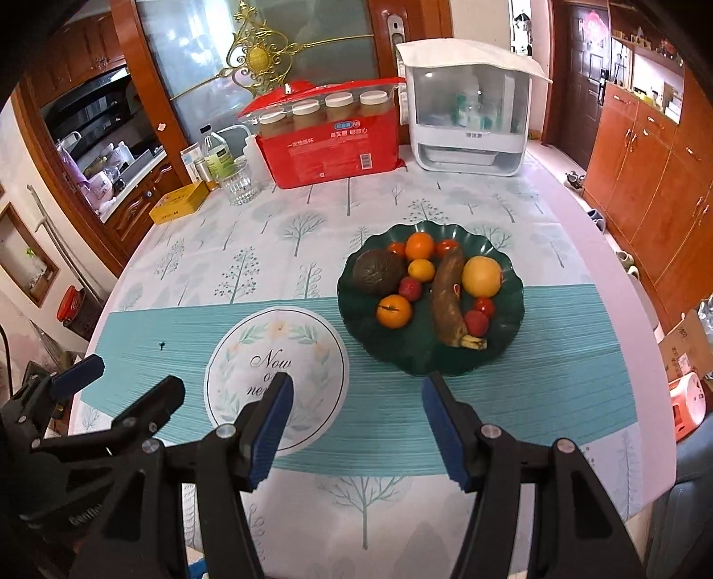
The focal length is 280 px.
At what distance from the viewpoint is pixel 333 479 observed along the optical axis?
0.24 meters

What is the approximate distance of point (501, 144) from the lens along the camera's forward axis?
1.383 ft

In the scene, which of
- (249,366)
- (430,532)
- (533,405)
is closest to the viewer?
(430,532)

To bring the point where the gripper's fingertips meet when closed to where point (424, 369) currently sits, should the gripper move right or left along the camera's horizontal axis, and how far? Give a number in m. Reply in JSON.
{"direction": "right", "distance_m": 0.068}

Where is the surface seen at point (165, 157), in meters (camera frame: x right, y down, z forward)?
(-1.346, -1.047, 1.343)

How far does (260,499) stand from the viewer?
233 mm

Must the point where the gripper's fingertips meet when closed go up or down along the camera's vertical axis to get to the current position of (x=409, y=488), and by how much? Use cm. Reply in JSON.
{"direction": "down", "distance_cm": 14.7}

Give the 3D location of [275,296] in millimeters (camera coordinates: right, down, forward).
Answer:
(-121, -14, 392)

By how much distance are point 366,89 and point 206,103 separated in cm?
49.7

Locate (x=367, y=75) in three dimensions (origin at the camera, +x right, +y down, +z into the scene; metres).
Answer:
(0.027, -0.589, 0.507)

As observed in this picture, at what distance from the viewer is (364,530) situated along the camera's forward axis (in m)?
0.20

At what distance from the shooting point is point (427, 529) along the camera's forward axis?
196 millimetres

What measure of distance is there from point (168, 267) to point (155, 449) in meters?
0.57

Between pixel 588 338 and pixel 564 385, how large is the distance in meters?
0.09

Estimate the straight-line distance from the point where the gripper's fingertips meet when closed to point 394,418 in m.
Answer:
0.17

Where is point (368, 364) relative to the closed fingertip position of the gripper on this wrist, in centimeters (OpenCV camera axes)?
(1.2, 3.1, 18.3)

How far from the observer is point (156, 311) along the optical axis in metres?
0.42

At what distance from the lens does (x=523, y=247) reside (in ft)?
1.23

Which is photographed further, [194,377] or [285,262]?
[285,262]

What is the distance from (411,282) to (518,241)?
22.6cm

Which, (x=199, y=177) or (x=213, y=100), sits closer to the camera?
(x=213, y=100)

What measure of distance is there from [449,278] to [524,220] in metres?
0.25

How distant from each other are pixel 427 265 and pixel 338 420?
21.6cm

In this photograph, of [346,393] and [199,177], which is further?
[199,177]

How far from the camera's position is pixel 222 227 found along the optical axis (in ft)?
1.74

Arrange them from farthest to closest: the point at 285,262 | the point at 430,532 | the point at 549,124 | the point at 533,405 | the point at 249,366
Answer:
the point at 549,124 → the point at 285,262 → the point at 249,366 → the point at 533,405 → the point at 430,532

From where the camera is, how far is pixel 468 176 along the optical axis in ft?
1.67
